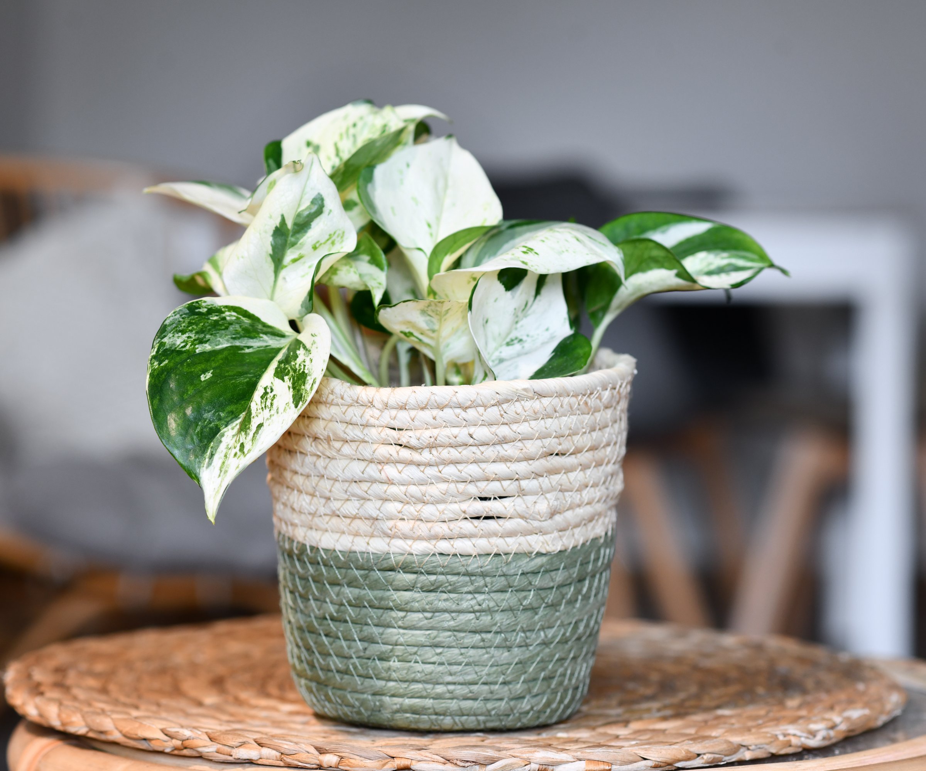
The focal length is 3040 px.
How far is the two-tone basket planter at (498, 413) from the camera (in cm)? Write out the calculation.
Endpoints: (423, 104), (423, 729)
True span ~ 25.3 cm
Apparent span = 729 - 104 = 625 px
Distance from the camera = focal length * true span / apparent span = 3040 * 25.3 / 625 = 123.1 cm
